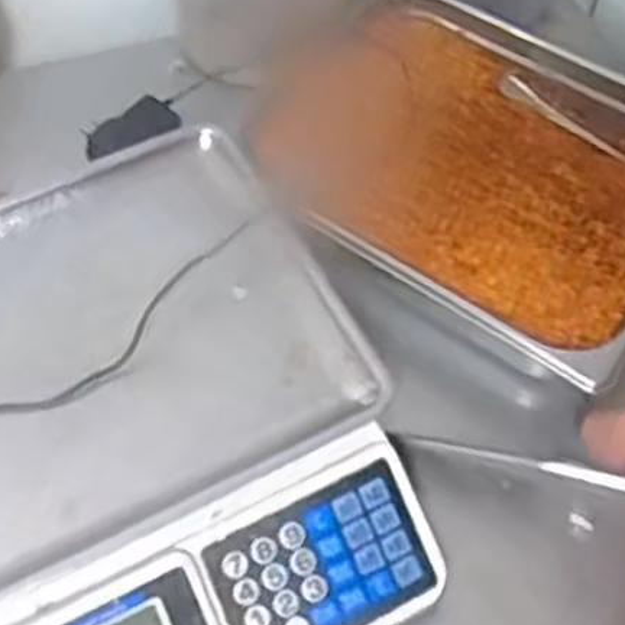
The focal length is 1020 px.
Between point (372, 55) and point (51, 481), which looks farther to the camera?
point (372, 55)

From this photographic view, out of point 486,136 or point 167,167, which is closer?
point 167,167

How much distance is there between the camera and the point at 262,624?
0.584m

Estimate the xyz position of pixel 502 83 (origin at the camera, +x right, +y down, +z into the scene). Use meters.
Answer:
(0.153, -0.185, 0.813)

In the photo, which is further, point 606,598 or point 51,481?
point 606,598

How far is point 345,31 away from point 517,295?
0.853 feet

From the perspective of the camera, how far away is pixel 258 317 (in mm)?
613

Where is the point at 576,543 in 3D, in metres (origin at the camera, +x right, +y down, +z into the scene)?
(0.160, 0.138, 0.657)

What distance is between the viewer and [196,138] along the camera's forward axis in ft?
2.183

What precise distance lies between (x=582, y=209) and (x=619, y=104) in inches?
3.80

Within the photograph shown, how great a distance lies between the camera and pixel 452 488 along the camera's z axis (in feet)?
2.184

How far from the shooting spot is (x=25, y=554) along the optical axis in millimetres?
540

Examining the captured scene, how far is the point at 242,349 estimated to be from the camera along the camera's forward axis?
60.6 centimetres

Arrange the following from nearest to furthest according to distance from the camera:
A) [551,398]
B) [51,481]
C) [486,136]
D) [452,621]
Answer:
[51,481]
[452,621]
[551,398]
[486,136]

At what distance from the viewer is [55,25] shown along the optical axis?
831mm

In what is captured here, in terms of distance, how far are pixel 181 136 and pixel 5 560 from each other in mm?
285

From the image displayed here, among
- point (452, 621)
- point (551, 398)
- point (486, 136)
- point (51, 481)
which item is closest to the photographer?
point (51, 481)

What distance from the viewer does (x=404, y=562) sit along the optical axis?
1.987ft

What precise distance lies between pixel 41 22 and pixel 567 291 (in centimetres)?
47.8

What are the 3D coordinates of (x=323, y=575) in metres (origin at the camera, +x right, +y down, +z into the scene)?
(0.005, 0.144, 0.593)

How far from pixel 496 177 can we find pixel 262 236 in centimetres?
21.8

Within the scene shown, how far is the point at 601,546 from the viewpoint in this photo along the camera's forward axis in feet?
2.146

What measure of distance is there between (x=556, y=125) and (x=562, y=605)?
36.2 cm
